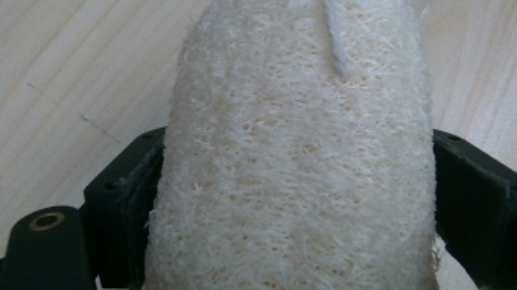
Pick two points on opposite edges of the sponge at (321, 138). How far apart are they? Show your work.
True size ~ 5.3 cm
Edge pixels: (164, 138), (431, 138)
Size in pixels = 431 - 164 = 267 px
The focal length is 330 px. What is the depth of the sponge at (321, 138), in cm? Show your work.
Distance = focal length * true size / size in pixels = 330 * 5.3 / 267 = 6.6 cm
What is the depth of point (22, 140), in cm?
12.0
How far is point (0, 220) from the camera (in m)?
0.112
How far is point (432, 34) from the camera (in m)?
0.132
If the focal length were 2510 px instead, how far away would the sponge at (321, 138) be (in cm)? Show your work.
Distance = focal length * true size / size in pixels = 2510 * 5.3 / 267 = 49.8 cm
